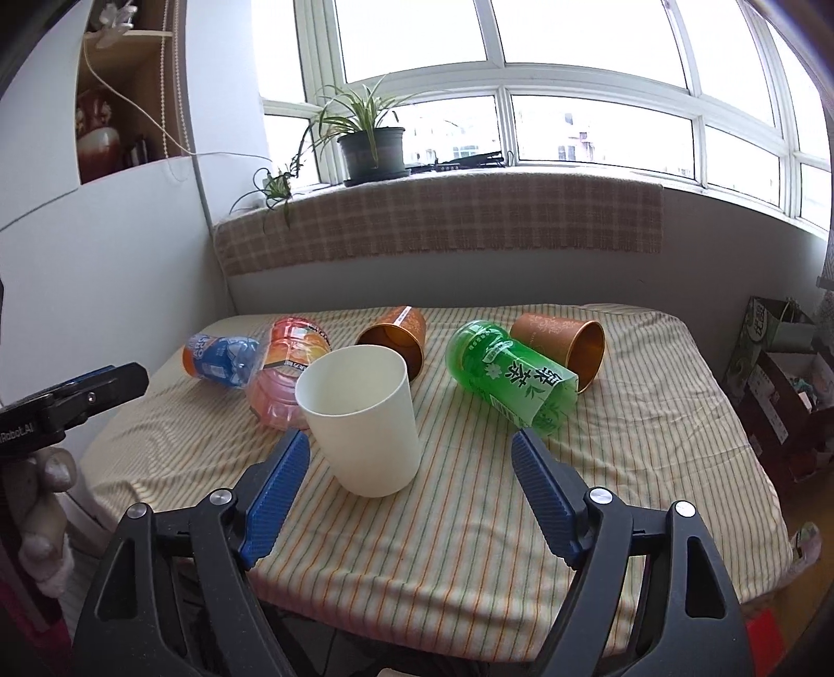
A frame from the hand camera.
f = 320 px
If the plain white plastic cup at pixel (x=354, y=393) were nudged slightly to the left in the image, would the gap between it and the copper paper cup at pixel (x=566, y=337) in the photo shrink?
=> no
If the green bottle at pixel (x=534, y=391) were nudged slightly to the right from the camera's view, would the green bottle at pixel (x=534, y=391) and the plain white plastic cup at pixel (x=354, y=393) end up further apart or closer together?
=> further apart
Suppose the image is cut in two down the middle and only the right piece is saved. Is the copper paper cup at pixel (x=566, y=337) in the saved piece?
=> yes
